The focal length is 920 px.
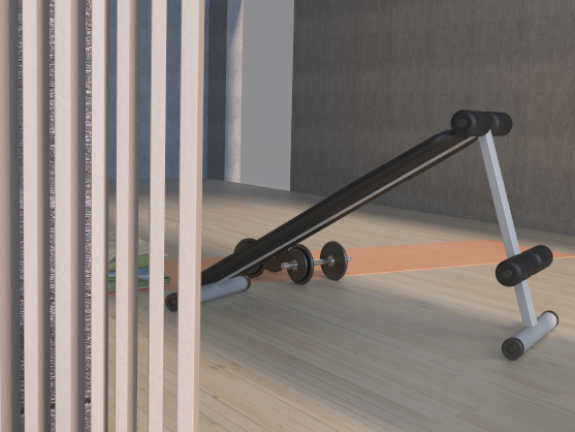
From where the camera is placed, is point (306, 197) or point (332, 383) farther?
point (306, 197)

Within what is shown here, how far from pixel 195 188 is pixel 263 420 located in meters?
1.40

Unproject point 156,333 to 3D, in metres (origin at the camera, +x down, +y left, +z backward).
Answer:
(0.11, 0.12, -0.86)

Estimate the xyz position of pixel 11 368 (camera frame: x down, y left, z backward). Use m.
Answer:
(0.13, 0.24, -0.82)

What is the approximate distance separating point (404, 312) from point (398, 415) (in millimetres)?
1207

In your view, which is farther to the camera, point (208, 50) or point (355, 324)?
point (208, 50)

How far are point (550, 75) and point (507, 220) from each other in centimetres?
334

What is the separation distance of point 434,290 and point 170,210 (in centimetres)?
340

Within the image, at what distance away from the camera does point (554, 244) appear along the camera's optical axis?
5414 mm

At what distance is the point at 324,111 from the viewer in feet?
27.4

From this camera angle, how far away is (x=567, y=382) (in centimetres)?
251

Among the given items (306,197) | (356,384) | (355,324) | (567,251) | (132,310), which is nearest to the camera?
(132,310)

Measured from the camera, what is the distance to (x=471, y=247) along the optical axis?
17.0 ft

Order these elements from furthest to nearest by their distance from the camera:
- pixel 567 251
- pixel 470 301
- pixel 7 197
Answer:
1. pixel 567 251
2. pixel 470 301
3. pixel 7 197

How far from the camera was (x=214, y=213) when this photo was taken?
22.1 ft

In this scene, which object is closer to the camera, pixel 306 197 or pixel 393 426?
pixel 393 426

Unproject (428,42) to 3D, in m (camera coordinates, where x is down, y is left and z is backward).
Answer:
(-1.34, -1.09, -7.03)

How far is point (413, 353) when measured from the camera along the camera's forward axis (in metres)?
2.80

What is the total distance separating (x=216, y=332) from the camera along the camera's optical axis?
3033mm

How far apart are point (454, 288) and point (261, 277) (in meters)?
0.85

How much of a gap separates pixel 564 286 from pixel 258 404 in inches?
84.8

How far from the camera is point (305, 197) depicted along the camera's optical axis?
8.22 metres

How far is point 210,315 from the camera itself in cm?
328
